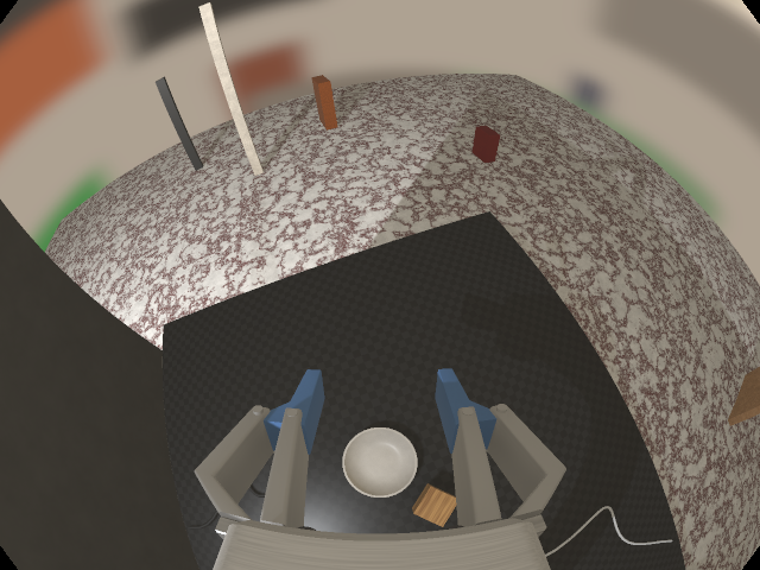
The side of the gripper that the block is on is the right.
With the gripper as reference, the point at column 513, row 287 sits to the right.
Relative to the end effector, the point at column 248, row 329 falls on the left.
The point at column 400, row 429 lies to the gripper's right.
